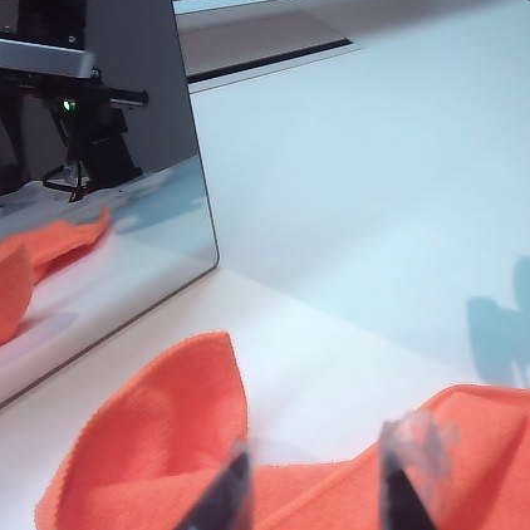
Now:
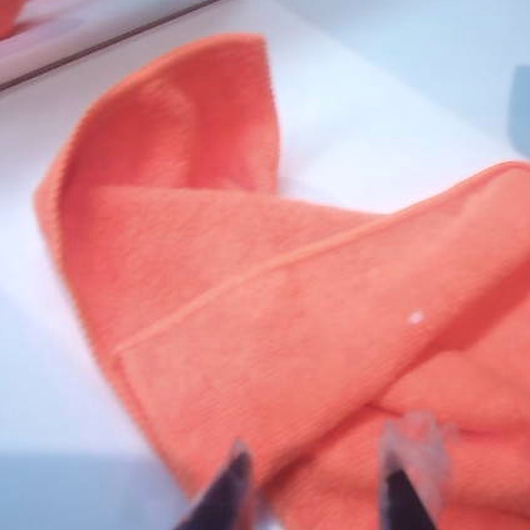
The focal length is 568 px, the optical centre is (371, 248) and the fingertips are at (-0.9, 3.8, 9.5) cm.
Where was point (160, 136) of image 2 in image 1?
[143, 433]
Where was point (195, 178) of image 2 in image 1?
[175, 461]
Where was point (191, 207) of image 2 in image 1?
[171, 495]
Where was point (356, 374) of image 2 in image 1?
out of view
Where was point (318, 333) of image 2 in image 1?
out of view
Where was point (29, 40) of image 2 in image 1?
[29, 343]
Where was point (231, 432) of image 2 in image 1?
out of view
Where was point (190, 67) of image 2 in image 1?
[167, 368]
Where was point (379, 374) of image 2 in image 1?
out of view
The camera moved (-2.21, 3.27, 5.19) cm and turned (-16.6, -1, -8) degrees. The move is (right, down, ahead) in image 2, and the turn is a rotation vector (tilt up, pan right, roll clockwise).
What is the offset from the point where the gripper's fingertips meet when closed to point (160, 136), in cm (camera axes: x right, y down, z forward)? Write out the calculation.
In image 1: (143, 433)
Lens distortion: small
Corrected for the turn = (143, 433) rotated by (16.6, 1, 8) degrees = (152, 231)
Disparity in y = 231 - 136 = 95 px
Pixels from centre = 231 - 248 = -17 px
Depth = (focal length * move down - pixels from centre * move ahead) / disparity = (568 * 3.27 - (-17) * 5.19) / 95 = (1857.36 - (-88.23)) / 95 = 1945.59 / 95 = 20.5 cm
Right of the camera = (x - centre x) * depth / focal length = (160 - 371) * 20.5 / 568 = -7.6 cm
Down from the camera = (y - centre y) * depth / focal length = (136 - 248) * 20.5 / 568 = -4.0 cm
Offset = (right, down, depth) - fingertips = (-7.6, -4.0, 20.5) - (-0.9, 3.8, 9.5) = (-6.7, -7.8, 11.0) cm
Between the fingers? no
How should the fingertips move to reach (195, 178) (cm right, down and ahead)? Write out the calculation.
In image 1: (175, 461)
Lens distortion: small
Corrected for the turn = (175, 461) rotated by (16.6, 1, 8) degrees = (182, 261)
Disparity in y = 261 - 178 = 83 px
Pixels from centre = 261 - 248 = 13 px
Depth = (focal length * move down - pixels from centre * move ahead) / disparity = (568 * 3.27 - 13 * 5.19) / 83 = (1857.36 - 67.47) / 83 = 1789.89 / 83 = 21.6 cm
Right of the camera = (x - centre x) * depth / focal length = (195 - 371) * 21.6 / 568 = -6.7 cm
Down from the camera = (y - centre y) * depth / focal length = (178 - 248) * 21.6 / 568 = -2.7 cm
Offset = (right, down, depth) - fingertips = (-6.7, -2.7, 21.6) - (-0.9, 3.8, 9.5) = (-5.8, -6.5, 12.1) cm
Between the fingers? no
